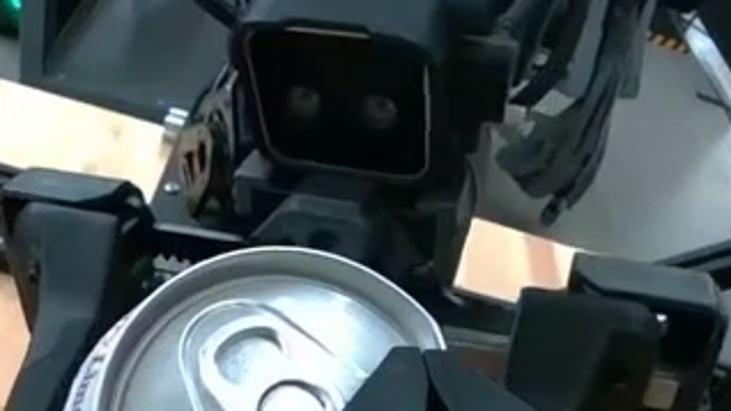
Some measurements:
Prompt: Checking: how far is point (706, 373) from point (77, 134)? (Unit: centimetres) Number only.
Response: 50

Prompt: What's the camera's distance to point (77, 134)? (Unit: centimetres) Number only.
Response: 56

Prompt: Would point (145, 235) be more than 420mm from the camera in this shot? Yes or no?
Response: no

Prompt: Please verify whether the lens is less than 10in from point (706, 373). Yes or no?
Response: yes

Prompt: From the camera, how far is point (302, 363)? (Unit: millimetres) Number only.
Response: 124

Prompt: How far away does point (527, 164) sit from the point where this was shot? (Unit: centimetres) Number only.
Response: 185

